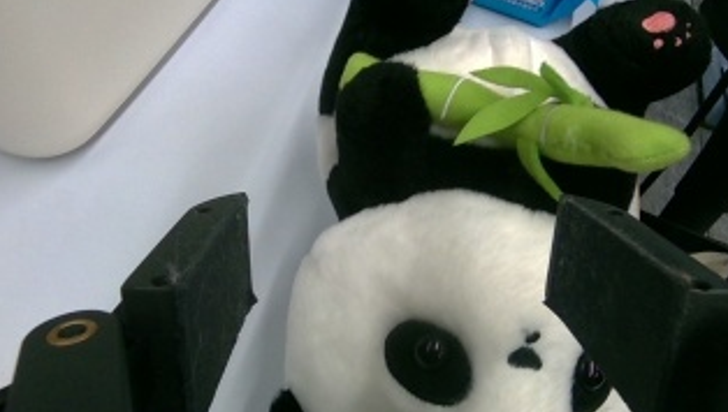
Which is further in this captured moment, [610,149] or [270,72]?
[270,72]

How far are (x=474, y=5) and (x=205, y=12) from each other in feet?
0.648

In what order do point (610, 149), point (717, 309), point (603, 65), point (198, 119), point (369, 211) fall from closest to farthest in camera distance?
point (717, 309) → point (610, 149) → point (369, 211) → point (603, 65) → point (198, 119)

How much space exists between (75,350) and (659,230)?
1.862 feet

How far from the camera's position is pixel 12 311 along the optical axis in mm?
237

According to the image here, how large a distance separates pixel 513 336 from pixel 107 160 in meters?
0.241

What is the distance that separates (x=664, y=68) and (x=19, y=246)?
30.7 cm

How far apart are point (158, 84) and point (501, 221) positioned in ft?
0.803

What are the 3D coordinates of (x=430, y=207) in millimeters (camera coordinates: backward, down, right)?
(-170, 0, 22)

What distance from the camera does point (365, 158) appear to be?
0.185 m

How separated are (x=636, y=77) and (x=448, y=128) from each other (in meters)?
0.083

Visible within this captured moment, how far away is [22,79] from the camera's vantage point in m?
0.219

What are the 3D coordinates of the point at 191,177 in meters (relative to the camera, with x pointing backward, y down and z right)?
(-0.282, -0.016, -0.097)

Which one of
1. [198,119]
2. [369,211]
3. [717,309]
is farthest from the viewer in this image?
[198,119]

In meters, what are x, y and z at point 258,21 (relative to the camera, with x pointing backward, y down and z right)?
(-0.346, -0.128, -0.074)

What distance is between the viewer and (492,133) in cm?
16.8

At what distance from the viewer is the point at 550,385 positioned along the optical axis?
0.141 m

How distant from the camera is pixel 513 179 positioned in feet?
0.582

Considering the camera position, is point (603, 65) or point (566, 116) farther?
point (603, 65)

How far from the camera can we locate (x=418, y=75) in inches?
7.21

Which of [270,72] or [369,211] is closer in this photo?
[369,211]

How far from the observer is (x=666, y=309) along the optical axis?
2.76 inches

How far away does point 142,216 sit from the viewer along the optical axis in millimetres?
267
